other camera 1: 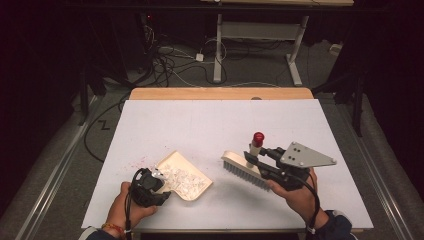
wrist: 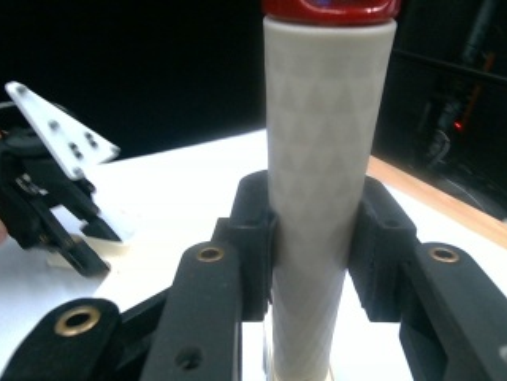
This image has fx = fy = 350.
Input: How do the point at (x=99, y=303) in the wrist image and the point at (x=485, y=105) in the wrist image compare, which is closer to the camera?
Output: point at (x=99, y=303) in the wrist image
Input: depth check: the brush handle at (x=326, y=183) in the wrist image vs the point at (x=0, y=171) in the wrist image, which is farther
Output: point at (x=0, y=171) in the wrist image
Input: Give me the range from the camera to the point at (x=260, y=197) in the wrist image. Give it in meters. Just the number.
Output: 0.090
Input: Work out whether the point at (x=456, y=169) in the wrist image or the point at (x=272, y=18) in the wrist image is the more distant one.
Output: point at (x=456, y=169) in the wrist image
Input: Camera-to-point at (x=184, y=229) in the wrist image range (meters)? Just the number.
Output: 0.400
